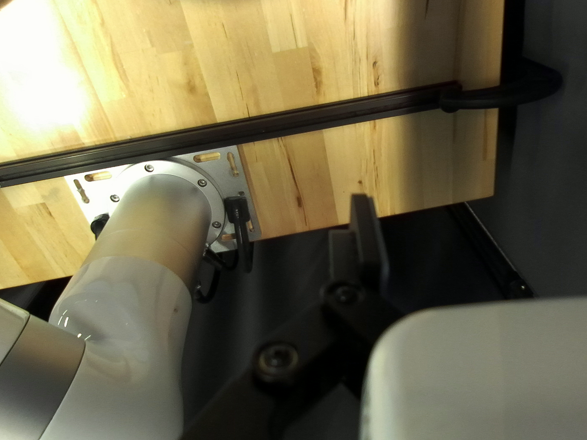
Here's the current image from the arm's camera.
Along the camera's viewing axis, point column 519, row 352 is 3 inches out.
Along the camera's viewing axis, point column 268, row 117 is 18 inches out.
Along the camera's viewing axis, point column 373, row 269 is 4 inches out.
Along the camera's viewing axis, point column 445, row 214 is 31 inches out.
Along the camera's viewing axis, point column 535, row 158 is 21 inches out.
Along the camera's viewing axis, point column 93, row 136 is 18 inches out.
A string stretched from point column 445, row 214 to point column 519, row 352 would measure 30 inches.
